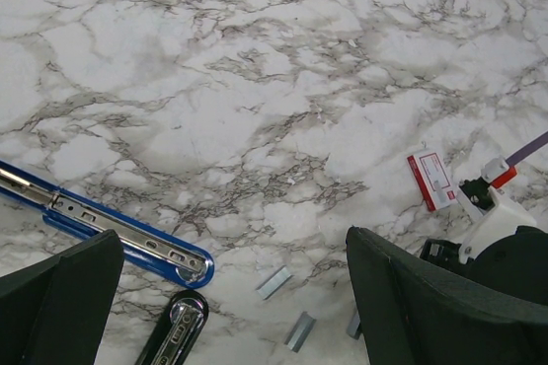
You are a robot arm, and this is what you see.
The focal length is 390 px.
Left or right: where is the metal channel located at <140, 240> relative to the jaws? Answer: left
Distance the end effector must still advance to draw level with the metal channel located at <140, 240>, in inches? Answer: 3.6
